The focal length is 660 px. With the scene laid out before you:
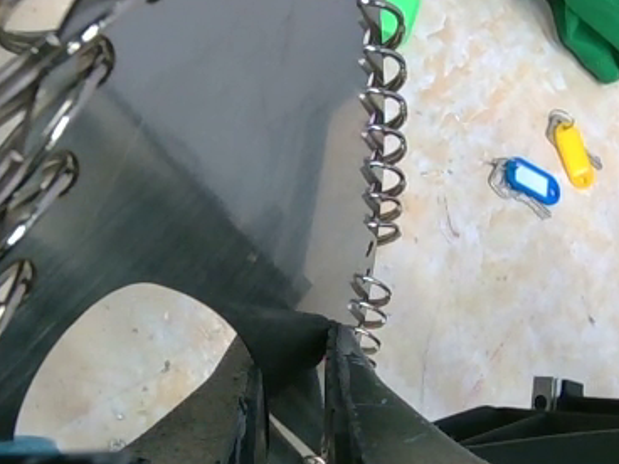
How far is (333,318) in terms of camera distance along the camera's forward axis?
14.5cm

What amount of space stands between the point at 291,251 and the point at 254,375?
0.027m

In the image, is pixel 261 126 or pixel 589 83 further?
pixel 589 83

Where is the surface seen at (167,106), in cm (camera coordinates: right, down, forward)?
(-2.1, -1.8, 9.6)

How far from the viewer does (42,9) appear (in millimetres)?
328

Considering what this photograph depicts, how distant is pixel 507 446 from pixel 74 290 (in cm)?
14.8

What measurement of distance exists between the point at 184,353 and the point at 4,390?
0.777 ft

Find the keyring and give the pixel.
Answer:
(392, 17)

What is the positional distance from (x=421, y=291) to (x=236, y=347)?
27.2 centimetres

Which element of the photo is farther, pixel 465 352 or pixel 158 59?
pixel 465 352

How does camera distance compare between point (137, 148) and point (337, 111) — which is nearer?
point (137, 148)

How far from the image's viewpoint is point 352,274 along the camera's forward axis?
14.6 centimetres

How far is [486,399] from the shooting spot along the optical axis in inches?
15.35

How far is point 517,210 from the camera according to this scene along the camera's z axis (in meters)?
0.436

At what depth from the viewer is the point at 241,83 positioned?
10.5cm

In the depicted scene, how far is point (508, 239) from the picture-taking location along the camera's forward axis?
426mm

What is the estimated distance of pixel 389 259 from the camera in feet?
1.258

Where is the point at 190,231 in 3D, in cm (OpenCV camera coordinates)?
(-1.9, 0.0, 10.6)
